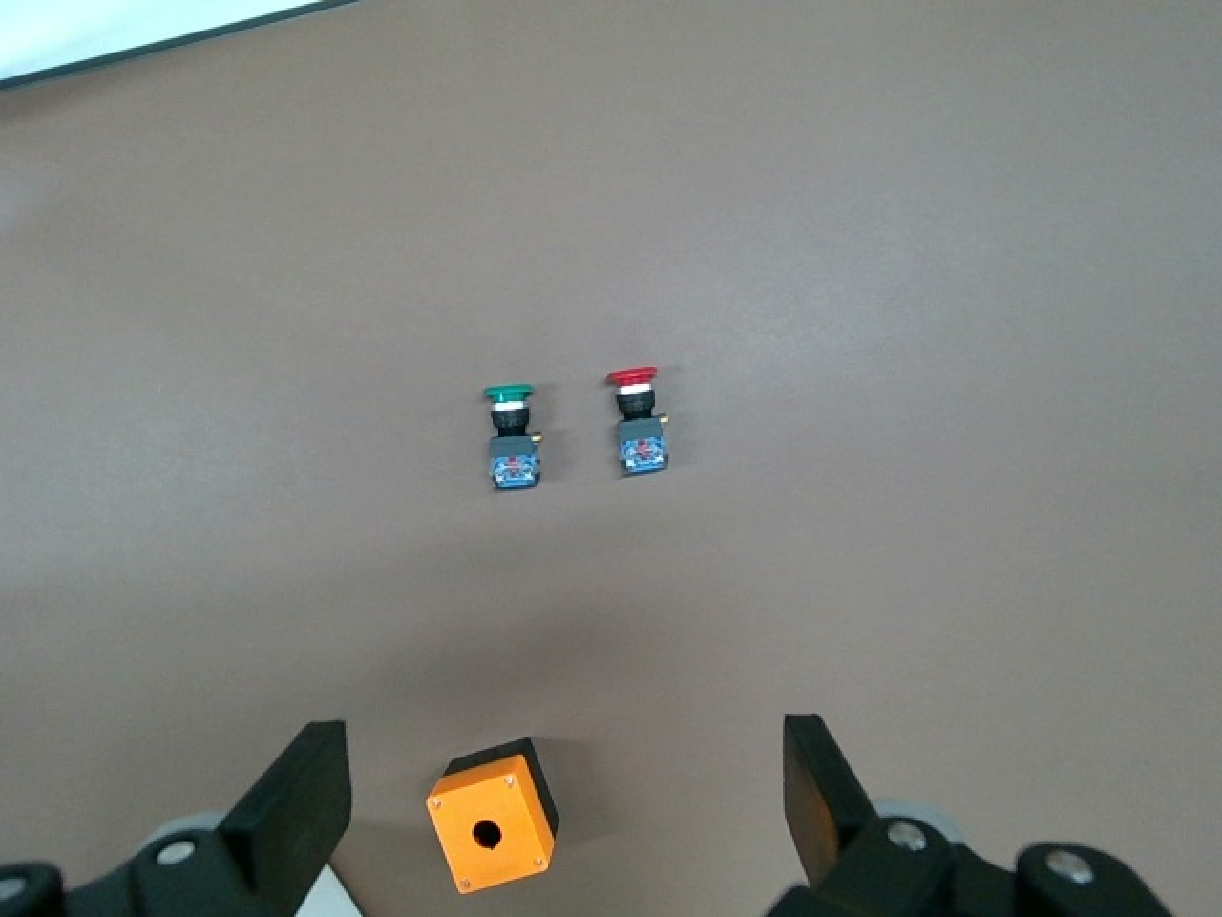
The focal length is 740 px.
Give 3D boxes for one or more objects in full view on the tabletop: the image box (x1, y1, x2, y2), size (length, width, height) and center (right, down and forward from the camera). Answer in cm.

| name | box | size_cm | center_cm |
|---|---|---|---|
| orange box | [426, 739, 559, 894] | [8.6, 8.3, 6.4] | [-8.5, 27.1, 57.4] |

